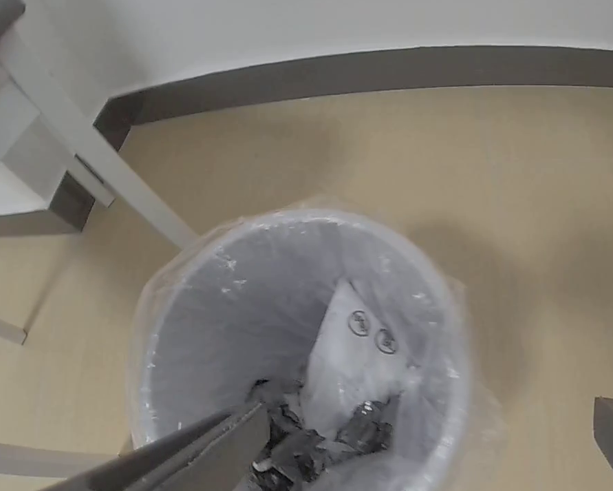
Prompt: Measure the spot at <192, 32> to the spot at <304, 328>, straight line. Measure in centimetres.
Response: Best guess: 58.6 centimetres.

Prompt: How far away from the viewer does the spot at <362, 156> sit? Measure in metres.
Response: Around 0.593 metres.

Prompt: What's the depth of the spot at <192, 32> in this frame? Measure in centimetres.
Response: The depth is 61.3 centimetres.

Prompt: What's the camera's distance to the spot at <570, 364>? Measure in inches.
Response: Approximately 13.7 inches.

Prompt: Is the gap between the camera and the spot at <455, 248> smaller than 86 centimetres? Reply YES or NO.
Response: YES

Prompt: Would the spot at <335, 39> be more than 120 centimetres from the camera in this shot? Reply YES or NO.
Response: NO

